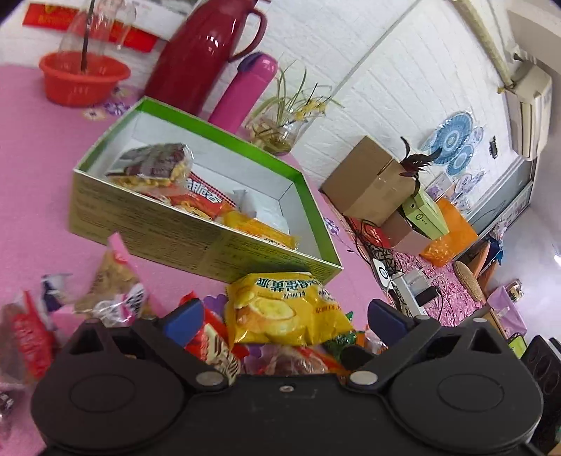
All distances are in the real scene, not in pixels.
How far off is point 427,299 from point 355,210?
370mm

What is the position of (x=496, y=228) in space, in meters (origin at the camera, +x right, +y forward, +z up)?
(2.369, 2.251, 0.135)

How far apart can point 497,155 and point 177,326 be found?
188.7cm

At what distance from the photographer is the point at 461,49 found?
0.584 meters

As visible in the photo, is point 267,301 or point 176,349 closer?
point 176,349

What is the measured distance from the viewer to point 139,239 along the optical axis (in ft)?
0.642

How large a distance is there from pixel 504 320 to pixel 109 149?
9.963 feet

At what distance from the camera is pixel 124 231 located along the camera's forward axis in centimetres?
18.7

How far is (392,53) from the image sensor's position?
570 mm

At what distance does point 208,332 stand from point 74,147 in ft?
0.939

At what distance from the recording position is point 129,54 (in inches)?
14.23

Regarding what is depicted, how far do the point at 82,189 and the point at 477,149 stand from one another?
5.312ft

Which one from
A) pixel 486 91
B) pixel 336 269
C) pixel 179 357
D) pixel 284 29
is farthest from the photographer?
pixel 486 91

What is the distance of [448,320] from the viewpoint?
35.28 inches

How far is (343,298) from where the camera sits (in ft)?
1.215

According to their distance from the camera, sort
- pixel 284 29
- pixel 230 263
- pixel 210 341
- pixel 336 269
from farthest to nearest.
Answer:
pixel 284 29, pixel 336 269, pixel 230 263, pixel 210 341

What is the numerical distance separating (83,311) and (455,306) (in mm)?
1393

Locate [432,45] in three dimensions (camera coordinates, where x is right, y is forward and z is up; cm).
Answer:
(46.4, 56.0, 62.3)

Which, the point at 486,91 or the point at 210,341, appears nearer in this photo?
the point at 210,341

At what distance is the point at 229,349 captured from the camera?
16.6 centimetres

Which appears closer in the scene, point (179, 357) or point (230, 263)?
point (179, 357)

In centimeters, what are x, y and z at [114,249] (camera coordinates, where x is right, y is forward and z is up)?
(-11.4, 14.5, -0.6)

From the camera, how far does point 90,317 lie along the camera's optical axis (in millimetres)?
108
